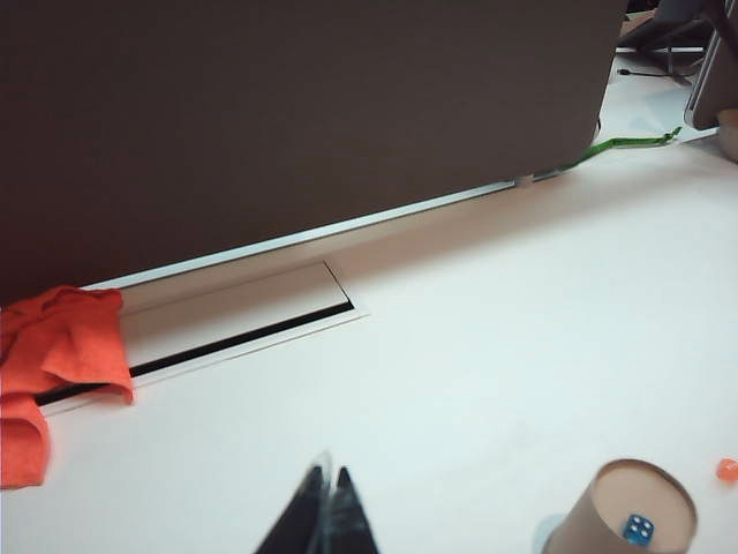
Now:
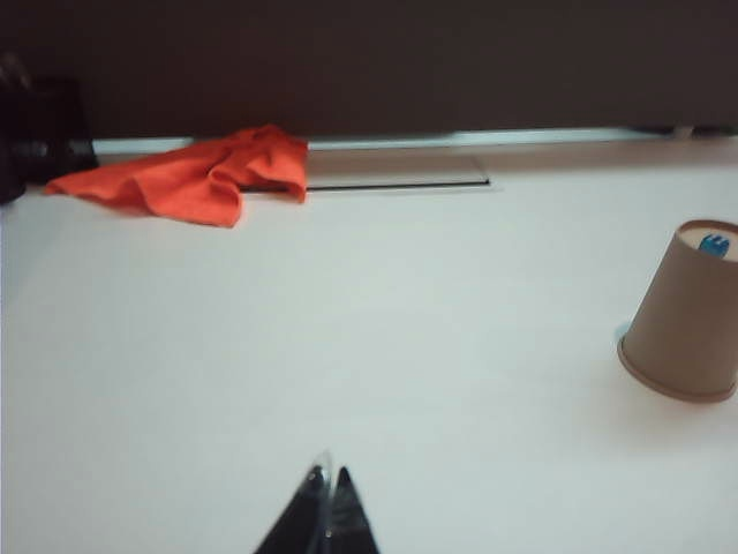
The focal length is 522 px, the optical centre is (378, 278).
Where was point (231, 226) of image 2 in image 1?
[41, 482]
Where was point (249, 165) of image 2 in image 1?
[46, 365]
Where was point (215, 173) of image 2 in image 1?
[2, 398]
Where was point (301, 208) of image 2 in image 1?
[131, 409]
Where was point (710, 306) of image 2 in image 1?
out of view
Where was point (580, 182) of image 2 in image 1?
[444, 280]
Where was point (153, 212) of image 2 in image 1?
out of view
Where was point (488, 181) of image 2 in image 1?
[348, 302]
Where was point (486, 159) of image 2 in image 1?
[339, 260]
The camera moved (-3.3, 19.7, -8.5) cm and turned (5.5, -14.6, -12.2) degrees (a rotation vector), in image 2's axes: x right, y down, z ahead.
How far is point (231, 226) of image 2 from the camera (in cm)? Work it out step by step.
Match in image 1: (41, 482)
Lens distortion: small
Without the rotation = (41, 482) rotated by (-5.5, 14.6, 12.2) degrees = (162, 455)
Parallax in y = 455 − 226 = 229 px
Pixels from centre = 455 − 278 = 177 px
Depth = (focal length × move down − pixels from centre × move ahead) / parallax = (522 × 19.7 − 177 × (-8.5)) / 229 = (10283.4 − (-1504.5)) / 229 = 11787.9 / 229 = 51.5 cm
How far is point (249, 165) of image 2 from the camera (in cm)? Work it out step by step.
Match in image 1: (46, 365)
Lens distortion: small
Without the rotation = (46, 365) rotated by (-5.5, 14.6, 12.2) degrees = (192, 352)
Parallax in y = 352 − 165 = 187 px
Pixels from centre = 352 − 278 = 74 px
Depth = (focal length × move down − pixels from centre × move ahead) / parallax = (522 × 19.7 − 74 × (-8.5)) / 187 = (10283.4 − (-629)) / 187 = 10912.4 / 187 = 58.4 cm
